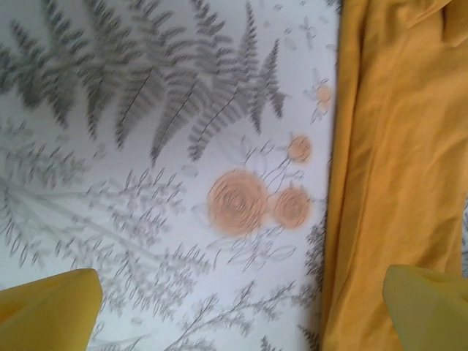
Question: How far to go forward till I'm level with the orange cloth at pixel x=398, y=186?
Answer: approx. 0.126 meters

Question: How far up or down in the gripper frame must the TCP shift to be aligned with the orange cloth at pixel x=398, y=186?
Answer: down: 0.032 meters

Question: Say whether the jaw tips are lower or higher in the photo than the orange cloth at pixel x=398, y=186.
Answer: lower

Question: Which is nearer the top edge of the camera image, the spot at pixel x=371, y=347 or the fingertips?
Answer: the fingertips

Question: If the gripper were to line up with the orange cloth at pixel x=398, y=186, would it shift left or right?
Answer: right

